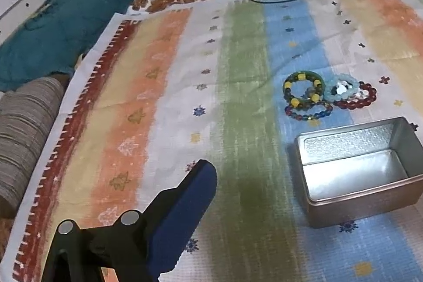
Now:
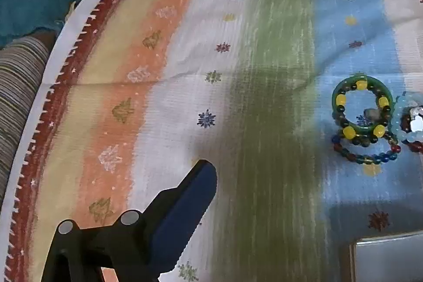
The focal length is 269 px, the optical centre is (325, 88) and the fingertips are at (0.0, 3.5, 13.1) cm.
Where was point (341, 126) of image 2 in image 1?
[289, 101]
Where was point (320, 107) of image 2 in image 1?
[275, 94]
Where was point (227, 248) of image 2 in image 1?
[218, 179]
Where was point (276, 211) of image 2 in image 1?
[251, 153]
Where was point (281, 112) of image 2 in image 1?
[250, 101]
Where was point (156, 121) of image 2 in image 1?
[162, 117]
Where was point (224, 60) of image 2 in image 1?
[208, 77]
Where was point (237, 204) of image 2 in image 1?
[224, 154]
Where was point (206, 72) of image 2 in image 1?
[196, 85]
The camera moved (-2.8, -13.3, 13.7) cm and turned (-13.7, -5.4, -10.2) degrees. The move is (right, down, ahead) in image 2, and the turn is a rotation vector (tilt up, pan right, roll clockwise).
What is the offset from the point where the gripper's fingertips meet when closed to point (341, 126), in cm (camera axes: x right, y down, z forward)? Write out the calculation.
Same point in image 1: (289, 101)
Lens distortion: small
With the camera's turn undone = (289, 101) rotated by (13.7, 5.4, 10.2) degrees = (318, 32)
Disparity in y = 32 - 126 = -94 px
Pixels from centre = 32 - 88 = -56 px
Depth = (focal length × move down - pixels from centre × move ahead) / disparity = (269 × (-13.3) - (-56) × 13.7) / (-94) = (-3577.7 - (-767.2)) / (-94) = -2810.5 / (-94) = 29.9 cm
Right of the camera = (x - centre x) × depth / focal length = (341 - 325) × 29.9 / 269 = 1.8 cm
Down from the camera = (y - centre y) × depth / focal length = (126 - 88) × 29.9 / 269 = 4.2 cm
Offset = (right, down, depth) - fingertips = (1.8, 4.2, 29.9) - (0.0, 3.5, 13.1) = (1.8, 0.7, 16.8) cm
Between the fingers? no
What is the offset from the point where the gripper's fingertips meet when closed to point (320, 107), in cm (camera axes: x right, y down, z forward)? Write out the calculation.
Same point in image 1: (275, 94)
Lens distortion: small
With the camera's turn undone = (275, 94) rotated by (13.7, 5.4, 10.2) degrees = (305, 22)
Disparity in y = 22 - 107 = -85 px
Pixels from centre = 22 - 88 = -66 px
Depth = (focal length × move down - pixels from centre × move ahead) / disparity = (269 × (-13.3) - (-66) × 13.7) / (-85) = (-3577.7 - (-904.2)) / (-85) = -2673.5 / (-85) = 31.5 cm
Right of the camera = (x - centre x) × depth / focal length = (320 - 325) × 31.5 / 269 = -0.6 cm
Down from the camera = (y - centre y) × depth / focal length = (107 - 88) × 31.5 / 269 = 2.2 cm
Offset = (right, down, depth) - fingertips = (-0.6, 2.2, 31.5) - (0.0, 3.5, 13.1) = (-0.6, -1.3, 18.4) cm
Between the fingers? no
